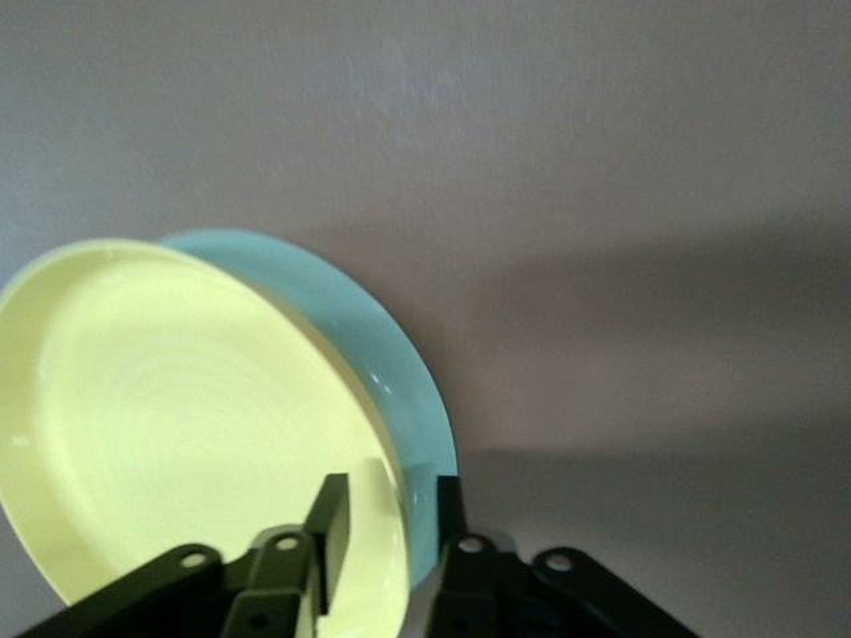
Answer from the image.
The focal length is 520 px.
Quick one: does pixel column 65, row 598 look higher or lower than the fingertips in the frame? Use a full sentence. In the frame, pixel column 65, row 598 appears lower than the fingertips.
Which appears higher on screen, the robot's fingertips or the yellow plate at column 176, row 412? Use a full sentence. In the image, the yellow plate at column 176, row 412 appears higher than the robot's fingertips.
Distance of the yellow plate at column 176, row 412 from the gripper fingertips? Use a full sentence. The gap between the jaw tips and the yellow plate is about 10.2 centimeters.
